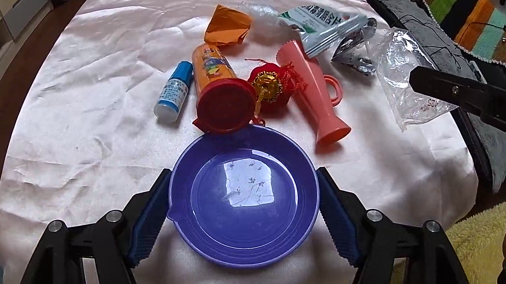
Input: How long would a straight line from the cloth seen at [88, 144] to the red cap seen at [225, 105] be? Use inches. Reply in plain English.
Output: Around 4.8 in, point to point.
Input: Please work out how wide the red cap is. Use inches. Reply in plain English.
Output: 1.2 in
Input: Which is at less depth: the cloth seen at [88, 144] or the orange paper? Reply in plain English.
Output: The nearer one is the cloth.
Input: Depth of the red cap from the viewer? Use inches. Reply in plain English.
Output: 4.5 in from the camera.
